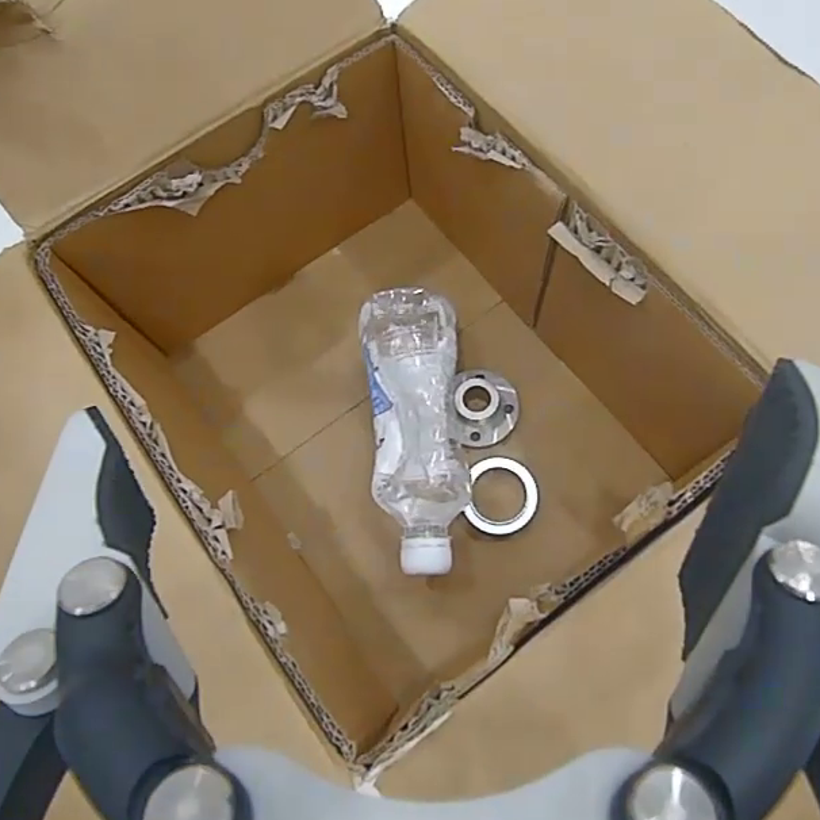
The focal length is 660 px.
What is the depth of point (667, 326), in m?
0.325
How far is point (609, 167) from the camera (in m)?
0.318
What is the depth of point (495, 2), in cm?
35.5
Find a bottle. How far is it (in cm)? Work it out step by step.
Pixel: (417, 467)
Edge pixels: (405, 289), (427, 573)
Apparent size = sqrt((427 - 405)^2 + (573 - 289)^2) = 285 px
Physical size ≈ 17.1 cm
Distance from the camera = focal length * physical size / apparent size = 660 * 17.1 / 285 = 39.6 cm
